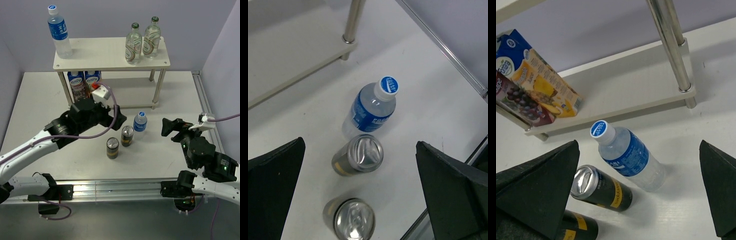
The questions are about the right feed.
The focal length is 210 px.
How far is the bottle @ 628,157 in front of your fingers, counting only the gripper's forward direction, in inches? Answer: 3.3 in
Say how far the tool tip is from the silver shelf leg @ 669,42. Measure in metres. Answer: 0.267 m
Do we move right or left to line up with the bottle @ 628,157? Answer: left
